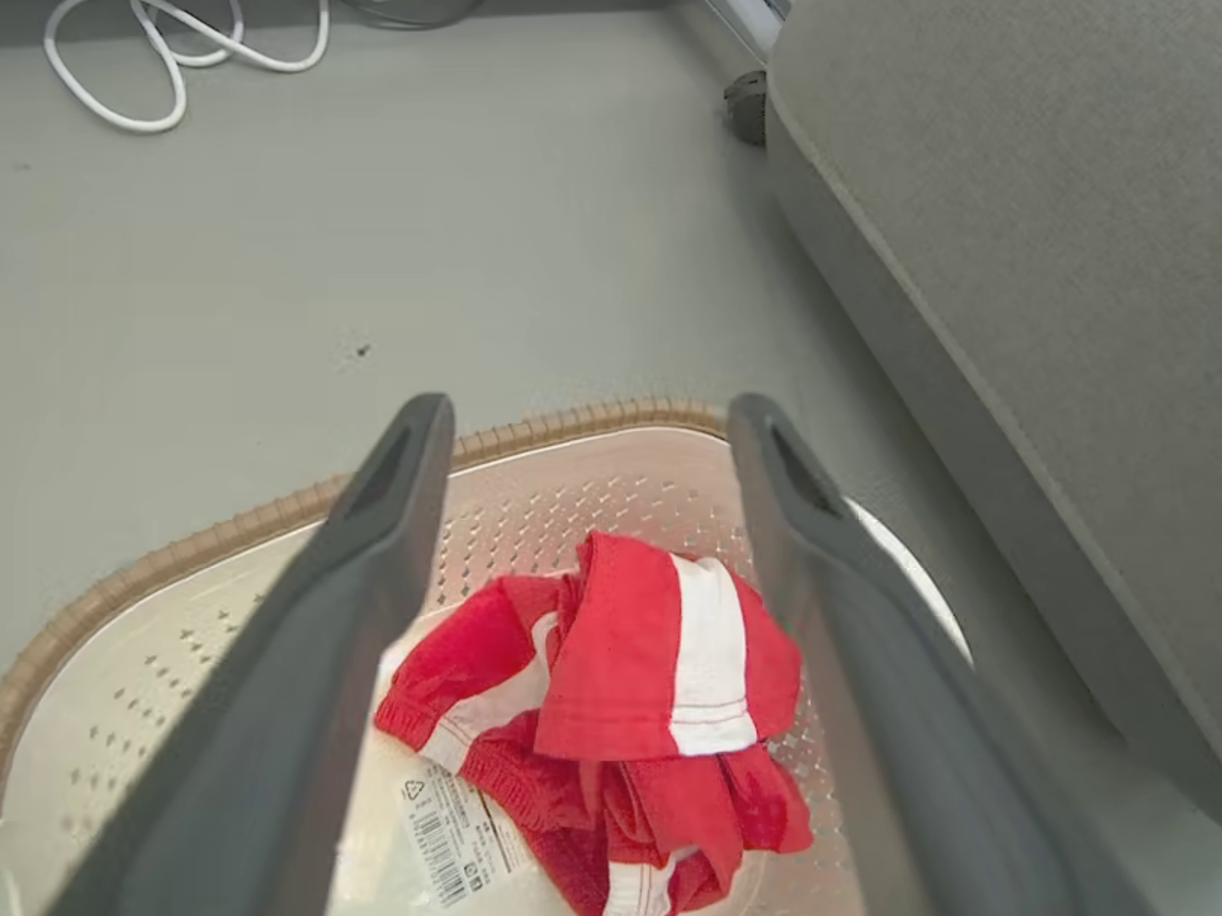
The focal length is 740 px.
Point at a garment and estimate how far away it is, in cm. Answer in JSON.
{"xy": [594, 690], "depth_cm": 25.2}
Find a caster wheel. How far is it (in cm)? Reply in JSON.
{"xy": [742, 118], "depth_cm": 65.0}
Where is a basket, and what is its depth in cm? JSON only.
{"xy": [600, 467], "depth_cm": 30.3}
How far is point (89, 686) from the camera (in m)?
0.218
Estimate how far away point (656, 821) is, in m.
0.260
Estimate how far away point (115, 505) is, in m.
0.371
